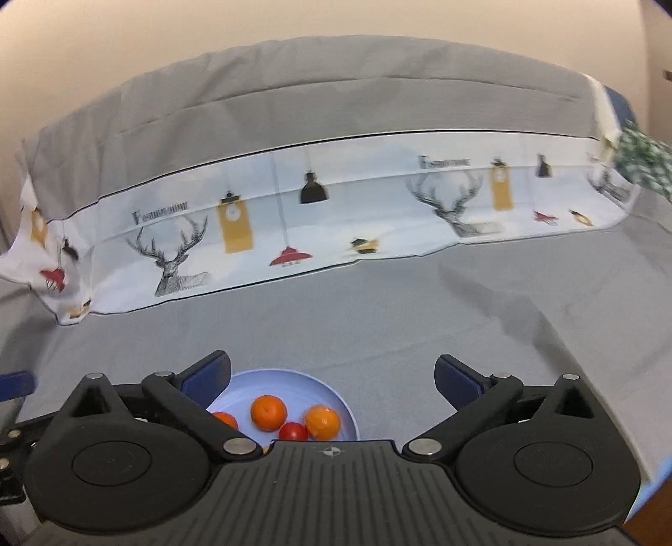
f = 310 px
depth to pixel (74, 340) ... 43cm
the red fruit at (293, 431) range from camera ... 28cm
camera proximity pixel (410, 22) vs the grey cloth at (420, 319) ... The grey cloth at (420, 319)
